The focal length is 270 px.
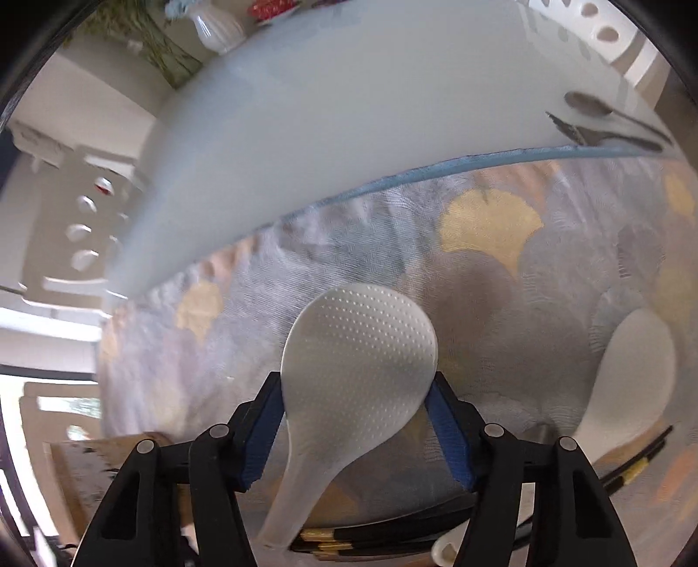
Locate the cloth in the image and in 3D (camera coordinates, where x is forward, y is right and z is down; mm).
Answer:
(502, 284), at (120, 77, -12)

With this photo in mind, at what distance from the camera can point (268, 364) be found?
0.513 ft

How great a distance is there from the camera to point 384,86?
17.5cm

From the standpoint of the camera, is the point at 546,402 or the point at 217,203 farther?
the point at 217,203

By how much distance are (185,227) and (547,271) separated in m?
0.294

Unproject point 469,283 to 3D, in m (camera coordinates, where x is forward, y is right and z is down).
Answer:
(0.126, 0.060, -0.012)

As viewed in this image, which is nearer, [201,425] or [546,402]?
[546,402]

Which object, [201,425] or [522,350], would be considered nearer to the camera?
[522,350]

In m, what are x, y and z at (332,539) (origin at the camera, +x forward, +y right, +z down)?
(0.114, -0.010, 0.136)

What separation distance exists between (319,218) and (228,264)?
0.251ft

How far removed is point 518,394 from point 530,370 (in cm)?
1.3

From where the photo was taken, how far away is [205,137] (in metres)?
0.260

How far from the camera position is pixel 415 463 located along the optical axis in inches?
4.72

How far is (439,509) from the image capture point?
10.9cm

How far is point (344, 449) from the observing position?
9.9 centimetres

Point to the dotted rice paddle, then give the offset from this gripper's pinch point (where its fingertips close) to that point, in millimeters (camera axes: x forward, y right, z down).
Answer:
(358, 375), offset (-22, 2, -9)

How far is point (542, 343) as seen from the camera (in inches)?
4.27

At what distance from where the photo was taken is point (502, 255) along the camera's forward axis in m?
0.122

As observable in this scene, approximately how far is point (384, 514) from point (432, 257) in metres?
0.146

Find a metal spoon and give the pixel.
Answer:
(589, 107)
